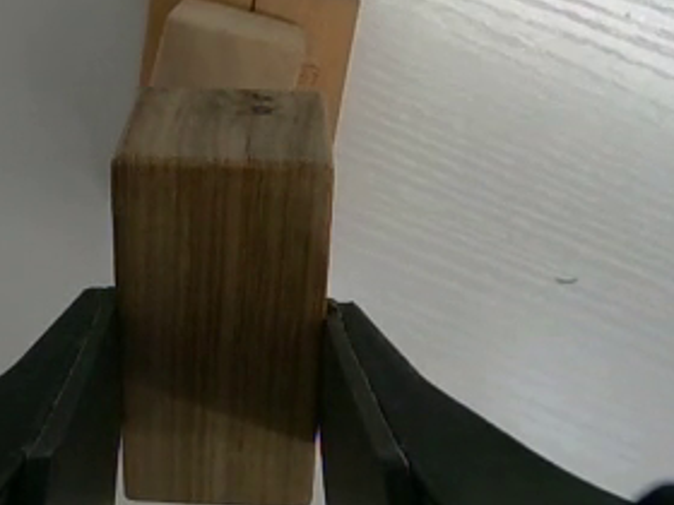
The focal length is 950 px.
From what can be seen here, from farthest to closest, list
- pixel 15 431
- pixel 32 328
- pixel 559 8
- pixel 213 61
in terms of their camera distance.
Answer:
pixel 32 328
pixel 559 8
pixel 213 61
pixel 15 431

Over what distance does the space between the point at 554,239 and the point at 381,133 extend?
0.181ft

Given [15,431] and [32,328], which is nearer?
[15,431]

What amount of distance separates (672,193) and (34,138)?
168mm

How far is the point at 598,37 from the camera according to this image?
238mm

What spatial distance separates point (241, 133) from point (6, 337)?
16.5cm

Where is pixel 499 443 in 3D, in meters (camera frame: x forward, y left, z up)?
(0.084, -0.014, -0.016)

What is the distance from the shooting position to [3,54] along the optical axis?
0.234 m

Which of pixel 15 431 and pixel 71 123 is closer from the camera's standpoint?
pixel 15 431

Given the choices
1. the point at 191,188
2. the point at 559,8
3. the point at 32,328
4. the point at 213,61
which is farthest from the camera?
the point at 32,328

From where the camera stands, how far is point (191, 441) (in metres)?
0.140

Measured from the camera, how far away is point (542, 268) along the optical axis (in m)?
0.263

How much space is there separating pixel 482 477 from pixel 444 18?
17.8 centimetres

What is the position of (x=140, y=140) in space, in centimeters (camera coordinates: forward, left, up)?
(12.5, 2.6, 1.5)

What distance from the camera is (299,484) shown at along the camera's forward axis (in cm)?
7.6

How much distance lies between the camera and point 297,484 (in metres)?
0.076

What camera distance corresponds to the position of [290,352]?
4.43 inches

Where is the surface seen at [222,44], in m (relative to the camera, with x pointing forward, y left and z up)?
(0.194, 0.024, 0.044)

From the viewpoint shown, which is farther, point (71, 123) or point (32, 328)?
point (32, 328)

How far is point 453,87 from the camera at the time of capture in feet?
0.794

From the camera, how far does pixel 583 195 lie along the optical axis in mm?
255

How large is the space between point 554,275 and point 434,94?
0.061 meters
